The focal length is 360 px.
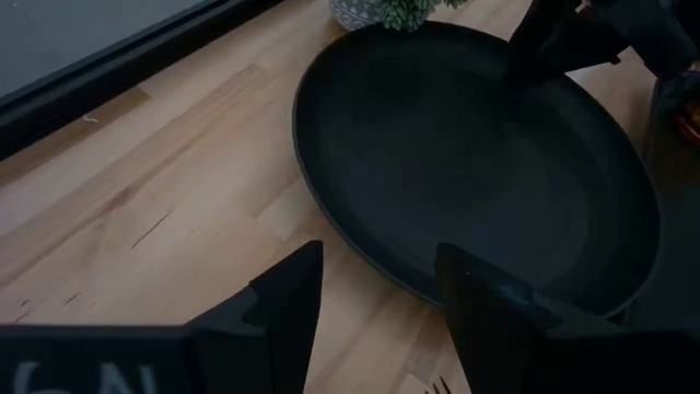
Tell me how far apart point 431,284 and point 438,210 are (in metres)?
0.05

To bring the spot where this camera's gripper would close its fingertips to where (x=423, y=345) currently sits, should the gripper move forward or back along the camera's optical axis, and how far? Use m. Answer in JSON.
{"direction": "forward", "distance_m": 0.086}

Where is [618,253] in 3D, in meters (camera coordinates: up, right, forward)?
(-0.034, 0.172, 0.227)

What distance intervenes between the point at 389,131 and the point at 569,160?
0.14m

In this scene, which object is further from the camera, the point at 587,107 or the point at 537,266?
the point at 587,107

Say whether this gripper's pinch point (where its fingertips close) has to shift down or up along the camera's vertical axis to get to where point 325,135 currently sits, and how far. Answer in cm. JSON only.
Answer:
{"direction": "up", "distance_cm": 6.3}

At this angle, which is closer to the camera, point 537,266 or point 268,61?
point 537,266

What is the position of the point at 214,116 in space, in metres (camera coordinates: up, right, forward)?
(0.058, -0.096, 0.245)

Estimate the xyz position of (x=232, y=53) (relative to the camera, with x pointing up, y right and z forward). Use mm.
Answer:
(117, -95, 279)

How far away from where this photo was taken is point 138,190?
0.21 meters

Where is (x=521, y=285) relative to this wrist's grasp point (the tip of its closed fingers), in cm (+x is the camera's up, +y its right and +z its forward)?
(0.1, 2.7, -3.3)

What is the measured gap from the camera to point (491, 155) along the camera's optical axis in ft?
0.89

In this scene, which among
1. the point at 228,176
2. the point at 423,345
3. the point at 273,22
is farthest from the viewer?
the point at 273,22

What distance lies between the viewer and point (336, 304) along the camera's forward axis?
197 mm

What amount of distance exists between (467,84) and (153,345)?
1.012 ft

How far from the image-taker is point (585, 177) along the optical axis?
10.41 inches

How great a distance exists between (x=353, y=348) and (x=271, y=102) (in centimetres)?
17.9

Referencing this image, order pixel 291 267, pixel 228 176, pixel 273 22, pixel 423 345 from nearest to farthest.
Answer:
pixel 291 267 → pixel 423 345 → pixel 228 176 → pixel 273 22

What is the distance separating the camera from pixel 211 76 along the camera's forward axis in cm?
26.3

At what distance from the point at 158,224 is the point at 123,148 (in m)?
0.06

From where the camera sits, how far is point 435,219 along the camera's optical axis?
0.761ft

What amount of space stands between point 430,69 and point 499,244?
0.505 ft

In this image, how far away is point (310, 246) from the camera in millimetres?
99

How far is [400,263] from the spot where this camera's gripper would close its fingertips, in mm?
99

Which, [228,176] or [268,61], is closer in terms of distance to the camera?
[228,176]

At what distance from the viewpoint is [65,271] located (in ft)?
0.58

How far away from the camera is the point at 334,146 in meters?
0.24
